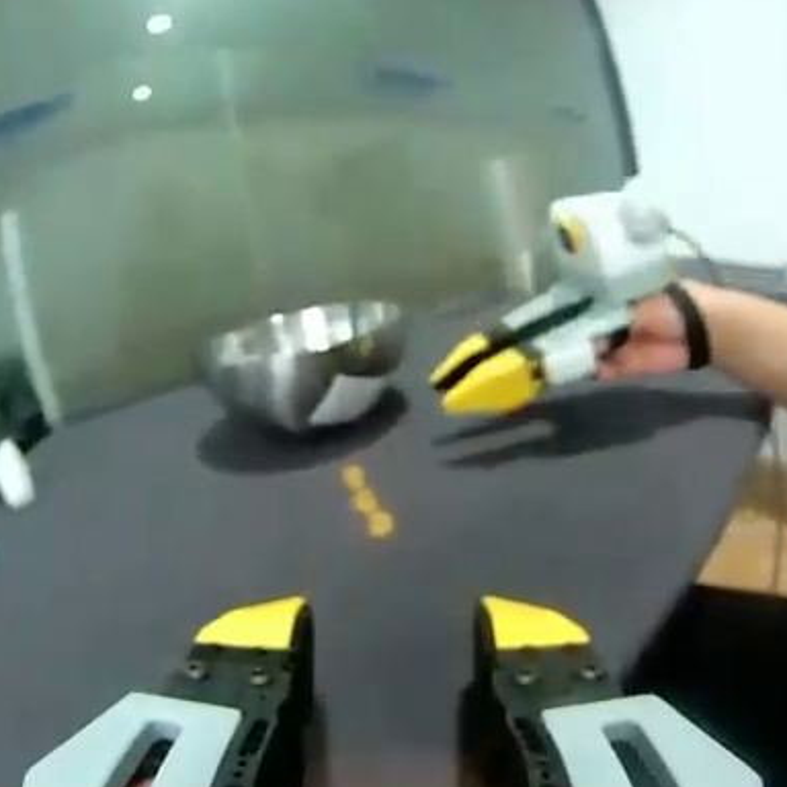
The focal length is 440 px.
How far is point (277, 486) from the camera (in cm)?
30.4
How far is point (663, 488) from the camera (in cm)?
22.1
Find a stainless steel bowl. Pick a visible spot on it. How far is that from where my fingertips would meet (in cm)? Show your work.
Where the fingertips would meet: pixel (386, 562), depth ≈ 12.4 cm
Stainless steel bowl: pixel (302, 369), depth ≈ 30.2 cm
Ahead = object depth - fingertip depth = 30.2 - 12.4 = 17.8 cm
Right of the fingertips ≈ -6.2 cm
Down from the fingertips ≈ -6.8 cm
Straight-line distance = √(ahead² + right² + down²) = √(17.8² + (-6.2)² + (-6.8)²) = 20.0 cm
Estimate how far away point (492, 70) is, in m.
0.900
